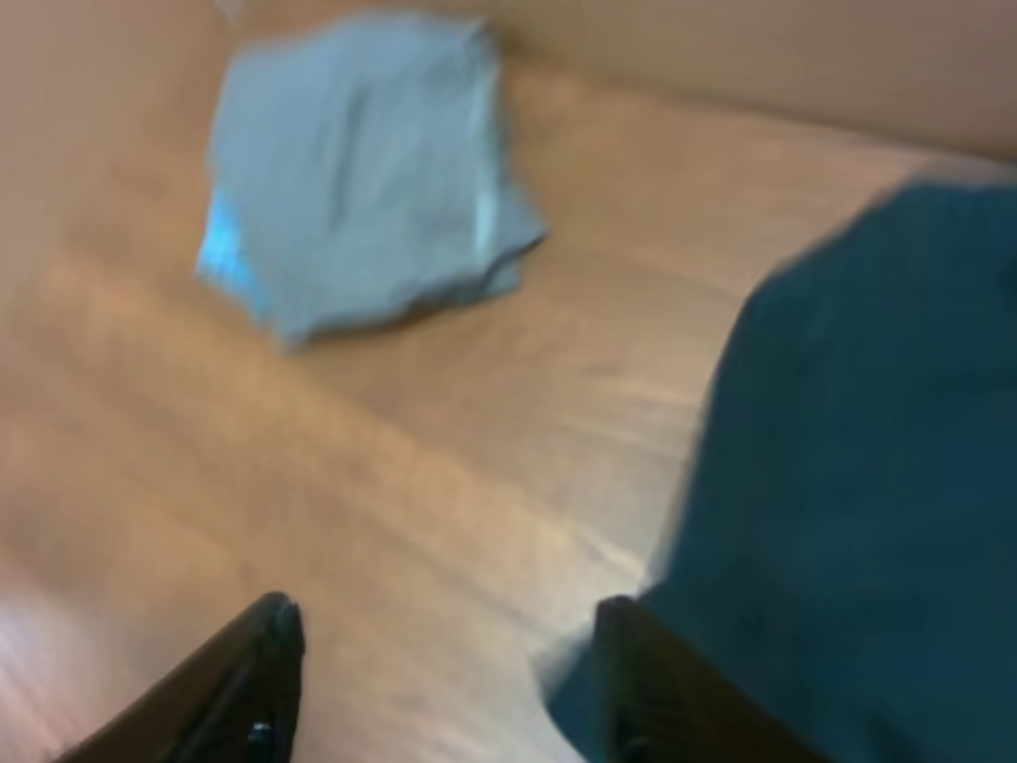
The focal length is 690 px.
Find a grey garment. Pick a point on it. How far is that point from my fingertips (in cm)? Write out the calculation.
Where the fingertips would meet: at (443, 631), depth ≈ 9.5 cm
Grey garment: at (382, 208), depth ≈ 54.4 cm
Ahead = object depth - fingertip depth = 54.4 - 9.5 = 44.9 cm
Right of the fingertips ≈ -4.9 cm
Down from the fingertips ≈ -16.9 cm
Total distance = sqrt(ahead^2 + right^2 + down^2) = sqrt(44.9^2 + (-4.9)^2 + (-16.9)^2) = 48.2 cm
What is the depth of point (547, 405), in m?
0.54
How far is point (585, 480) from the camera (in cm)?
50.7
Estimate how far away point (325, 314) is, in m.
0.57
